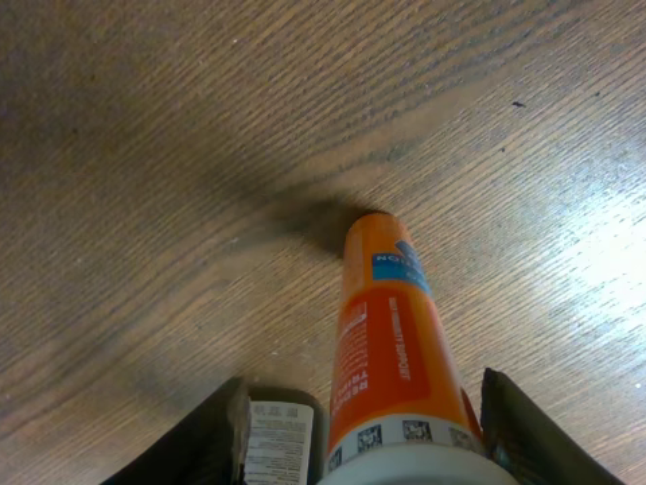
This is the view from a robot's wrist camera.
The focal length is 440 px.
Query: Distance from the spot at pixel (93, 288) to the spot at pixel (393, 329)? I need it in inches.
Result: 6.1
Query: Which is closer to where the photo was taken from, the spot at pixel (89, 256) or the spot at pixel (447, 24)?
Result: spot at pixel (447, 24)
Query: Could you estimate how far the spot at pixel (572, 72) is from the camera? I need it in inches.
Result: 6.4
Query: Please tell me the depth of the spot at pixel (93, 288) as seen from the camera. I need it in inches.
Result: 7.9
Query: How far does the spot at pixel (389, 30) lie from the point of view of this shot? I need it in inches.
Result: 6.3
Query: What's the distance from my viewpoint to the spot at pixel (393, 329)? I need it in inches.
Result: 3.9
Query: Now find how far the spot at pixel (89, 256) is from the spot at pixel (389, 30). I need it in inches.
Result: 6.2
